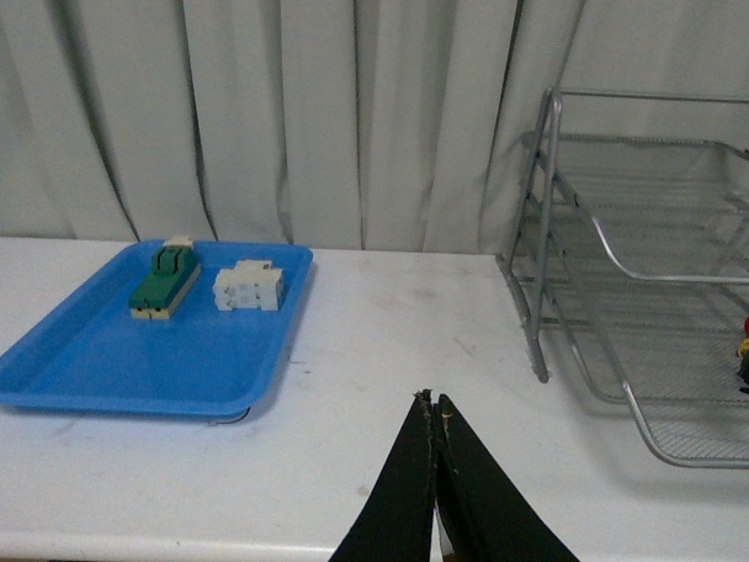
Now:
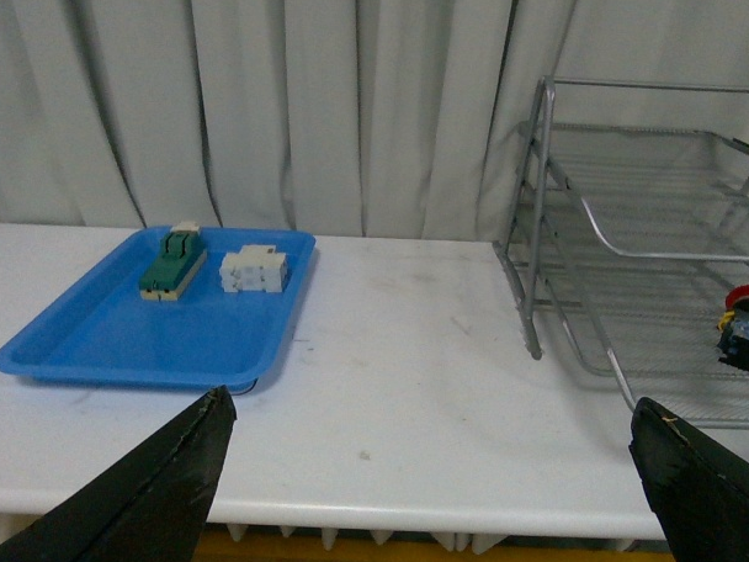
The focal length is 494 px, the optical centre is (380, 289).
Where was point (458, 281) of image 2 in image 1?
[461, 297]
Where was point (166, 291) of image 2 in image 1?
[158, 310]
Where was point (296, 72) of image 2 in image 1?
[292, 81]
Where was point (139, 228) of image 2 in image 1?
[132, 242]
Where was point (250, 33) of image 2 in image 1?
[245, 42]
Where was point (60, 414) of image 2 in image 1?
[42, 446]
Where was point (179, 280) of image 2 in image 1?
[171, 298]
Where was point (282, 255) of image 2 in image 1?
[278, 271]
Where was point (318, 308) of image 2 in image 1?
[315, 327]
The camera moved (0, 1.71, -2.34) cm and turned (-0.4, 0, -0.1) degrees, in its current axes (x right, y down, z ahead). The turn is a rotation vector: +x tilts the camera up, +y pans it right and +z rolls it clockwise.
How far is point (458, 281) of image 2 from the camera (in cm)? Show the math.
In image 1: (461, 297)
Lens distortion: small
Without the rotation = (461, 297) rotated by (0.4, 0, 0.1) degrees = (461, 294)
Parallax in y = 294 - 281 = 13 px
Pixels from centre = 294 - 289 = 5 px
Depth = (focal length · move down - pixels from centre · move ahead) / parallax = (494 · 1.71 - 5 · (-2.34)) / 13 = (844.74 - (-11.7)) / 13 = 856.44 / 13 = 65.9 cm
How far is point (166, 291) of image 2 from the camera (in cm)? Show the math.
In image 1: (158, 310)
Lens distortion: small
Without the rotation = (158, 310) rotated by (0.4, 0, 0.1) degrees = (158, 306)
Parallax in y = 306 - 291 = 15 px
Pixels from centre = 306 - 289 = 17 px
Depth = (focal length · move down - pixels from centre · move ahead) / parallax = (494 · 1.71 - 17 · (-2.34)) / 15 = (844.74 - (-39.78)) / 15 = 884.52 / 15 = 59.0 cm
